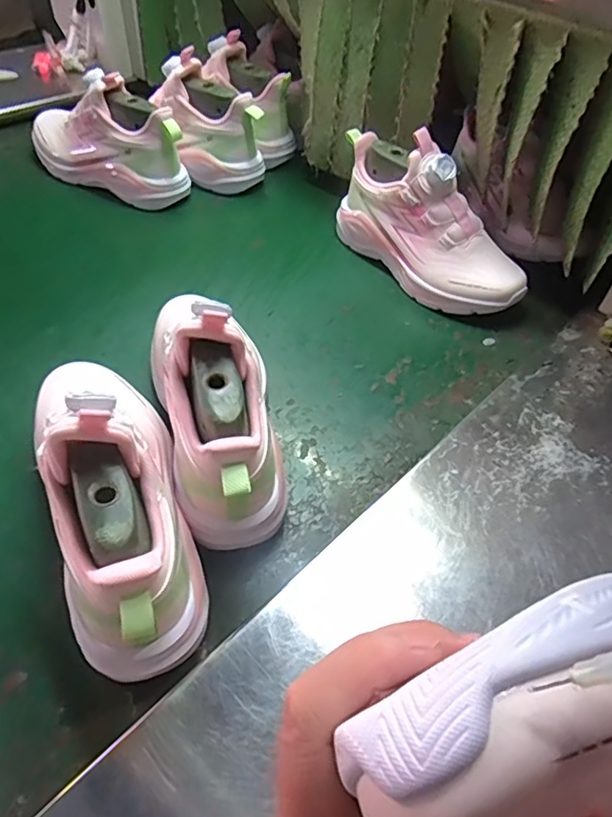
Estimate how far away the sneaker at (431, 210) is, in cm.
60.0
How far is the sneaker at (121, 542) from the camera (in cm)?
36.7
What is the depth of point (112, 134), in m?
0.662
